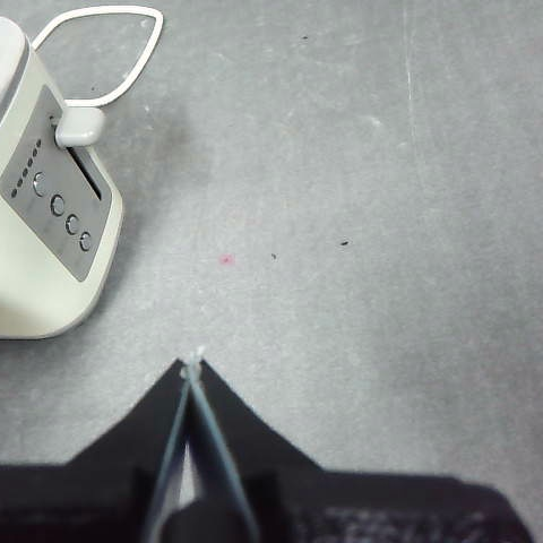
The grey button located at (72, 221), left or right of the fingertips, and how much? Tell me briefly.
Just about 8 centimeters left.

